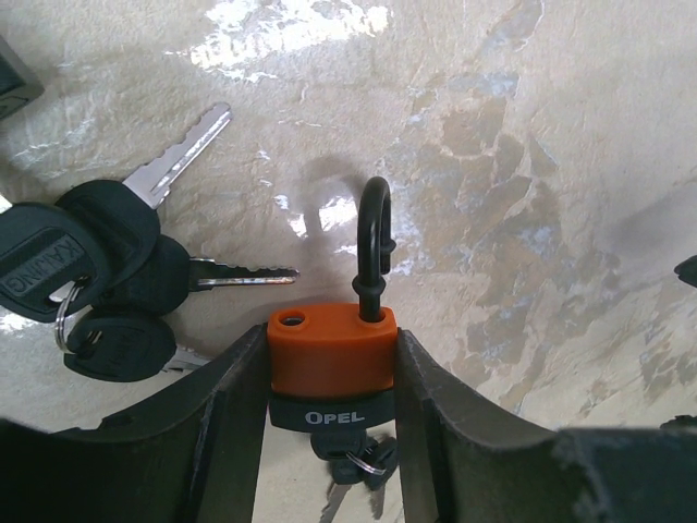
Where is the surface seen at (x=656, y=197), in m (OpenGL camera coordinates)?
(0.156, 0.035, -0.218)

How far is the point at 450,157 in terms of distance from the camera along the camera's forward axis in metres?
0.160

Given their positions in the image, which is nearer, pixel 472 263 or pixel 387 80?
pixel 387 80

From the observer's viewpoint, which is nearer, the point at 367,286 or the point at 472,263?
the point at 367,286

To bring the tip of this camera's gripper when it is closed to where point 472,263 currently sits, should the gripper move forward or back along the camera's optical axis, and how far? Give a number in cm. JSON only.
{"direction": "forward", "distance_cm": 3.3}

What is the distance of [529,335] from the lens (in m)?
0.213

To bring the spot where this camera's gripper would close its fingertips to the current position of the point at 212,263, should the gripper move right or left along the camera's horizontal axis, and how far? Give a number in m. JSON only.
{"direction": "left", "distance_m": 0.037}

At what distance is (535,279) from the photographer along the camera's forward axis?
7.92 inches

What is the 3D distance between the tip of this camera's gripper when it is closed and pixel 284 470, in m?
0.072

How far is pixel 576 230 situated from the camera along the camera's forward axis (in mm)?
202

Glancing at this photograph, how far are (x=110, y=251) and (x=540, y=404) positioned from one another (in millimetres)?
227

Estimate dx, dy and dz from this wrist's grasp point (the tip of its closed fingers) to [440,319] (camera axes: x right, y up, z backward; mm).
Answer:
(45, 1, -37)

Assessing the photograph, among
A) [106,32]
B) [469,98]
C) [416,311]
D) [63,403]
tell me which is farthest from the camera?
[416,311]

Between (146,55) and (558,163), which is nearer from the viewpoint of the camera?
(146,55)

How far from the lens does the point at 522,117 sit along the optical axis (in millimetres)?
167

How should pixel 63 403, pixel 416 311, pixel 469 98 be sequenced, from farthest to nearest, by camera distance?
1. pixel 416 311
2. pixel 469 98
3. pixel 63 403

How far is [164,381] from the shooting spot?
0.469 feet

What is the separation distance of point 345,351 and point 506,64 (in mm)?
120

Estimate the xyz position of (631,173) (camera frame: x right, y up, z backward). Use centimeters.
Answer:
(13.4, 4.4, -20.4)

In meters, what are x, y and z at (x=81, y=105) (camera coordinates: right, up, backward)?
(-0.071, 0.041, -0.109)

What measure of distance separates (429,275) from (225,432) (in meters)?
0.109

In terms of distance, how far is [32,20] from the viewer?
0.100 m

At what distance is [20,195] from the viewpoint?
0.110m

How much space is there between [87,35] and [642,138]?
0.224m

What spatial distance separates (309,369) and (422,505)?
0.193 feet

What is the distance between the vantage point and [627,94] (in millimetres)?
186

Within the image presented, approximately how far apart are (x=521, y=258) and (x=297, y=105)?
12.1 cm
